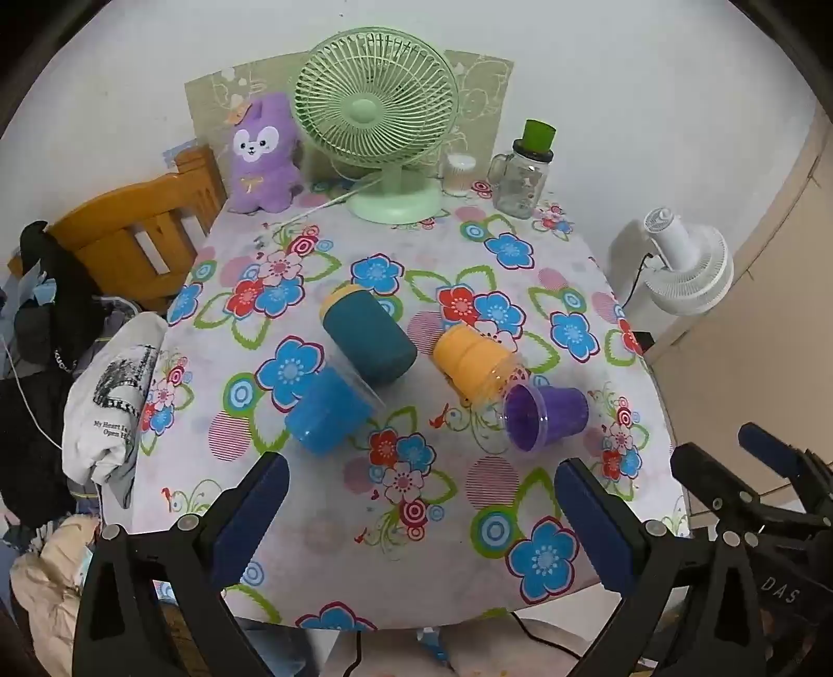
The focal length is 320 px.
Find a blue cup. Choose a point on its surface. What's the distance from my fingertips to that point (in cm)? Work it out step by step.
Where the fingertips would meet: pixel (418, 446), depth ≈ 13.1 cm
Blue cup: pixel (337, 403), depth ≈ 27.7 cm
Ahead = object depth − fingertip depth = 27.7 − 13.1 = 14.6 cm
Right of the fingertips ≈ -7.3 cm
Down from the fingertips ≈ 0.1 cm
Straight-line distance = √(ahead² + right² + down²) = √(14.6² + (-7.3)² + 0.1²) = 16.3 cm
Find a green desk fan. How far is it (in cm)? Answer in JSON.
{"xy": [374, 95], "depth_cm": 26.7}
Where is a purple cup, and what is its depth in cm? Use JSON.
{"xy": [545, 414], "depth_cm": 27.5}
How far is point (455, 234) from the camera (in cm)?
49.4
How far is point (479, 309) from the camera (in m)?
0.419
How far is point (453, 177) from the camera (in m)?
0.526
